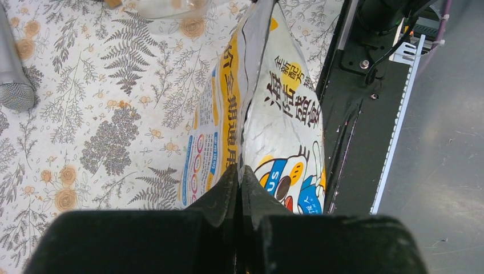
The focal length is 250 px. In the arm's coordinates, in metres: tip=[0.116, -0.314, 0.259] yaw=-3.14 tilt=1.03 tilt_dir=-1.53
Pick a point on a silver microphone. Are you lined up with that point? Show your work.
Silver microphone: at (17, 98)
Where the gripper would land if lowered straight down: (250, 174)
Offset right in the image ≈ -0.378 m
Offset up in the image ≈ 0.120 m
Image right, in the arm's axes = (cos(yaw), sin(yaw)) = (cos(-3.14), sin(-3.14)) = (-1.000, -0.002)
Image up, in the arm's axes = (-sin(yaw), cos(yaw)) = (0.002, -1.000)
Move = offset right * image right + offset up * image up = -0.378 * (-1.000, -0.002) + 0.120 * (0.002, -1.000) = (0.378, -0.119) m
Target = tip + move = (0.116, -0.314) + (0.378, -0.119) = (0.494, -0.433) m
Distance to move = sqrt(0.378^2 + (-0.119)^2) = 0.396 m
Lined up (within 0.02 m)? 0.396 >= 0.02, so no
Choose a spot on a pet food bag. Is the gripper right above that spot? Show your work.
Pet food bag: at (257, 127)
Where the gripper would land if lowered straight down: (250, 174)
Offset right in the image ≈ 0.011 m
Offset up in the image ≈ 0.030 m
Image right, in the arm's axes = (cos(yaw), sin(yaw)) = (cos(-3.14), sin(-3.14)) = (-1.000, -0.002)
Image up, in the arm's axes = (-sin(yaw), cos(yaw)) = (0.002, -1.000)
Move = offset right * image right + offset up * image up = 0.011 * (-1.000, -0.002) + 0.030 * (0.002, -1.000) = (-0.011, -0.030) m
Target = tip + move = (0.116, -0.314) + (-0.011, -0.030) = (0.105, -0.344) m
Distance to move = sqrt((-0.011)^2 + (-0.030)^2) = 0.032 m
Lined up (within 0.02 m)? 0.032 >= 0.02, so no
